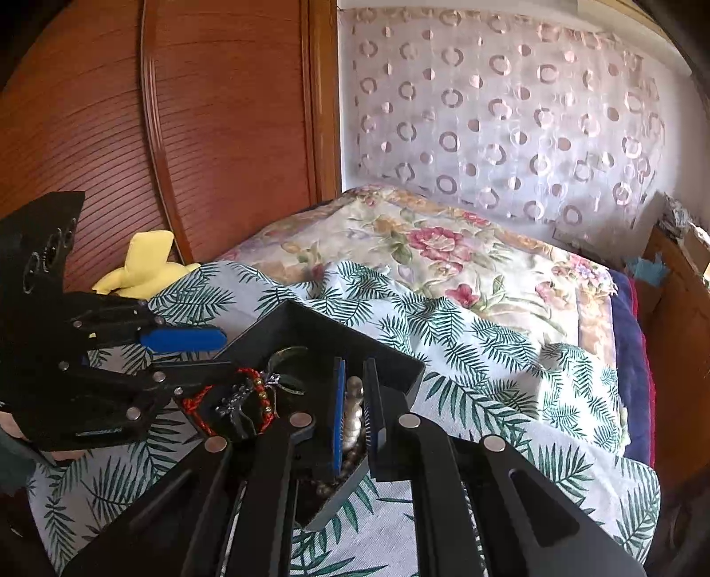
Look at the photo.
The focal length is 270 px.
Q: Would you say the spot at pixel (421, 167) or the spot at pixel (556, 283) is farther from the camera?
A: spot at pixel (421, 167)
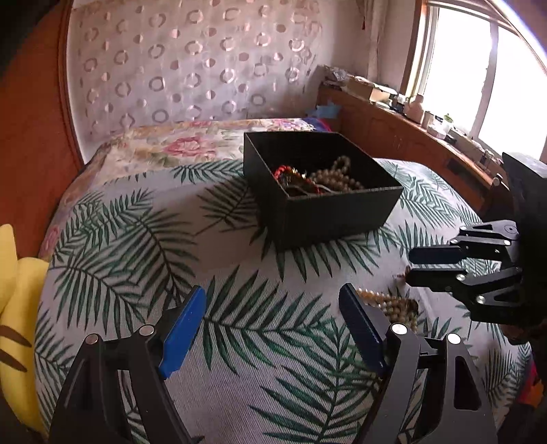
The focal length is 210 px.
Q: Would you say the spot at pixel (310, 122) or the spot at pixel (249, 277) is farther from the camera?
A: spot at pixel (310, 122)
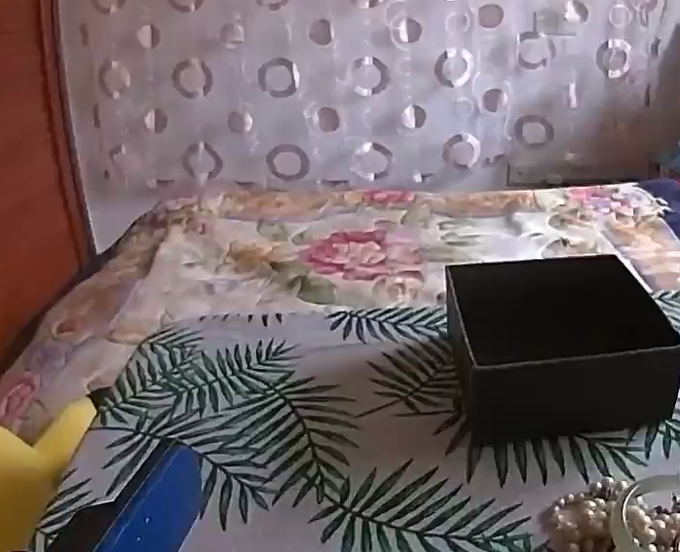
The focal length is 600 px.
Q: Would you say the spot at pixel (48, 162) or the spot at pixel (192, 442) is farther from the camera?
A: spot at pixel (48, 162)
